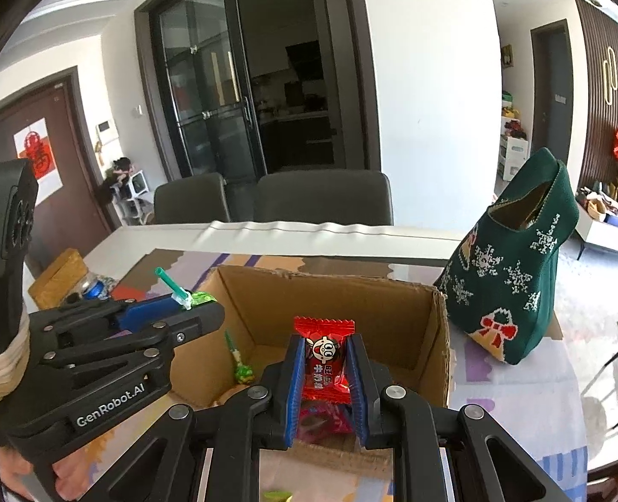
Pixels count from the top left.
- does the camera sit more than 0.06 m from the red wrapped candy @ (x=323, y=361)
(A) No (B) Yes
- (B)
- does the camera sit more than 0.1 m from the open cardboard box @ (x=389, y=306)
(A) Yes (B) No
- (A)
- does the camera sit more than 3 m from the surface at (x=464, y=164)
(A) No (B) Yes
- (A)
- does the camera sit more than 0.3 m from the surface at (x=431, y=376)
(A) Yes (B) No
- (B)
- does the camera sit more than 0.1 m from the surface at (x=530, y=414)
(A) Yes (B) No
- (A)
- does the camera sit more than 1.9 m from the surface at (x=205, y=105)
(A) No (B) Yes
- (A)
